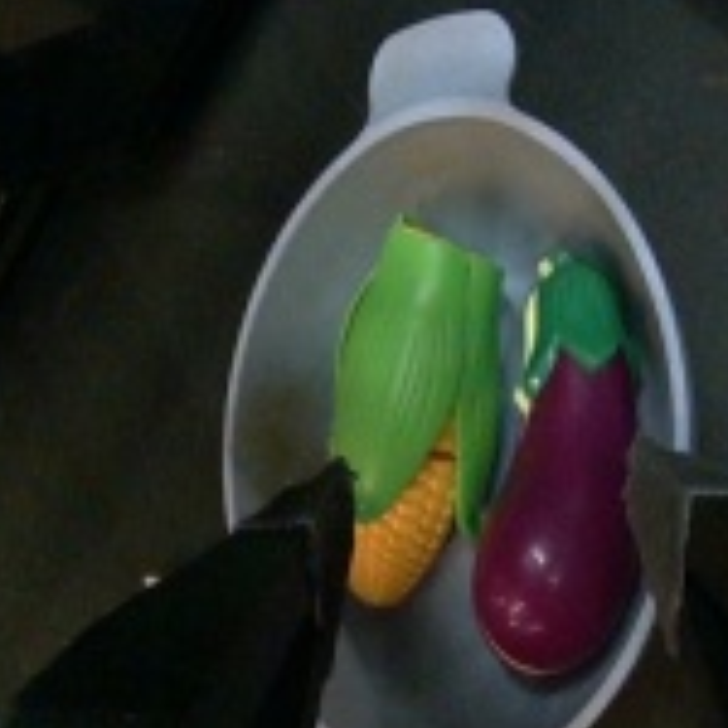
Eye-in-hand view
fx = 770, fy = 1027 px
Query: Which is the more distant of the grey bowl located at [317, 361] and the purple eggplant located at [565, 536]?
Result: the grey bowl
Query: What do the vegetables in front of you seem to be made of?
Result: They seem to be made of smooth, shiny plastic.
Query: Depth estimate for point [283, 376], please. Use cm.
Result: 22.6cm
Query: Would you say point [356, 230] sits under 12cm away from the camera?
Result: no
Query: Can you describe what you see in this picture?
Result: I see a toy ear of corn in a green husk and a toy purple eggplant lying side by side in a pale grey oval dish with a tab handle, with the dark jaws of my gripper on either side.
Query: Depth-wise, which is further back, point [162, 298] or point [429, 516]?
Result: point [162, 298]
